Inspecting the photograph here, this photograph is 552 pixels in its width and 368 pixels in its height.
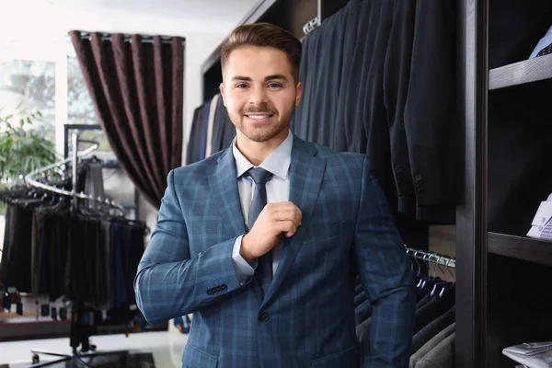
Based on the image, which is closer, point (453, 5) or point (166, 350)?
point (453, 5)

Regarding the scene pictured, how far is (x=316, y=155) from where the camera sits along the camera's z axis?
1325mm

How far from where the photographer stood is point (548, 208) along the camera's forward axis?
1.31 metres

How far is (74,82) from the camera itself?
4945mm

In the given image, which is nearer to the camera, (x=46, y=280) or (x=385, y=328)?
(x=385, y=328)

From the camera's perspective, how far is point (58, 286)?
364 cm

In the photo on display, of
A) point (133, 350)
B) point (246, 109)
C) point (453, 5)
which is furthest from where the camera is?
point (133, 350)

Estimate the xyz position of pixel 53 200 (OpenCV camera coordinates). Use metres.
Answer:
(-1.52, 0.11, 4.04)

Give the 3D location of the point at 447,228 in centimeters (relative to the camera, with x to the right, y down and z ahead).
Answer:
(65, 17, 225)

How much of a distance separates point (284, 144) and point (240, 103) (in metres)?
0.15

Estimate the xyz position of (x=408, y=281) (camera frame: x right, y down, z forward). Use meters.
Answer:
(0.29, 0.21, 1.27)

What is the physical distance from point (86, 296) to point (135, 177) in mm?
1438

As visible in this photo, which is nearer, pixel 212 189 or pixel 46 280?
pixel 212 189

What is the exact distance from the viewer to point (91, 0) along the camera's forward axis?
169 inches

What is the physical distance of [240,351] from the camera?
121 cm

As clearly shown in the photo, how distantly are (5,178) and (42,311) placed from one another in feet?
4.34

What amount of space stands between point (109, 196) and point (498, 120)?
4068 mm

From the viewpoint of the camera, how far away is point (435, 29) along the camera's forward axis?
1474 mm

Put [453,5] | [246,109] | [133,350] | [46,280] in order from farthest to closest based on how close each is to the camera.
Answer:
1. [133,350]
2. [46,280]
3. [453,5]
4. [246,109]

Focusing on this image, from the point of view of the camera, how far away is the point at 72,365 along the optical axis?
3.86m

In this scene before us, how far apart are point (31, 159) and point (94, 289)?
1.42m

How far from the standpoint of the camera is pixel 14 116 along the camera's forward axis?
468cm

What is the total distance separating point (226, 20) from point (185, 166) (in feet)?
12.2
